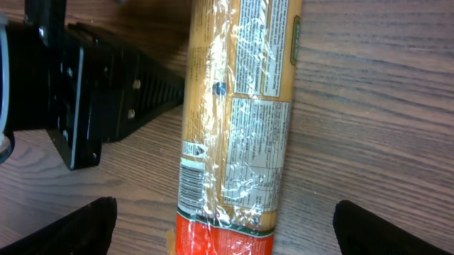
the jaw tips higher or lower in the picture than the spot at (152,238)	higher
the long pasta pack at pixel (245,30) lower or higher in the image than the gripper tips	higher
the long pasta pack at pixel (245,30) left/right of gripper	right
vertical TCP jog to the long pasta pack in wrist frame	0.07 m up
